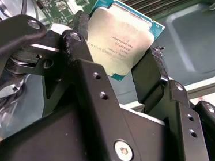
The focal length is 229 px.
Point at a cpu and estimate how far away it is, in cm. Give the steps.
Position in the image: (119, 38)
Edge pixels: (89, 22), (143, 54)
Size in the image = √((143 − 89)² + (54 − 22)²) = 63 px
Real size ≈ 4.1 cm
Depth = focal length × real size / size in the image = 229 × 4.1 / 63 = 14.9 cm
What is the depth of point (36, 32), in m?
0.100
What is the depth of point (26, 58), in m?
0.106
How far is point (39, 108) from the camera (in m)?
0.298
